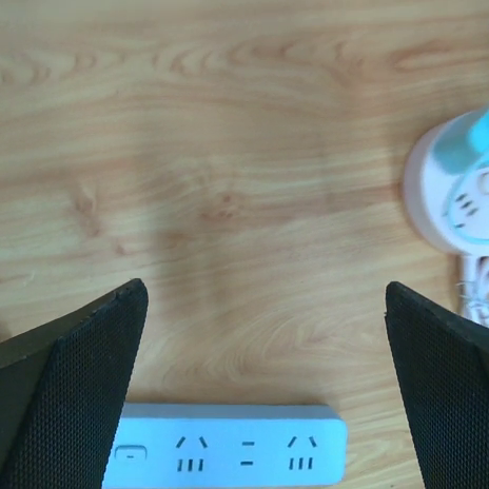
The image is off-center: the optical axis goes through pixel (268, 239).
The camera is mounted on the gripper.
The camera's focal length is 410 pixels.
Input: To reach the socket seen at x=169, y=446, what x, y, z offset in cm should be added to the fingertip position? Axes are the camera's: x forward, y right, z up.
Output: (9.9, -5.9, -10.5)
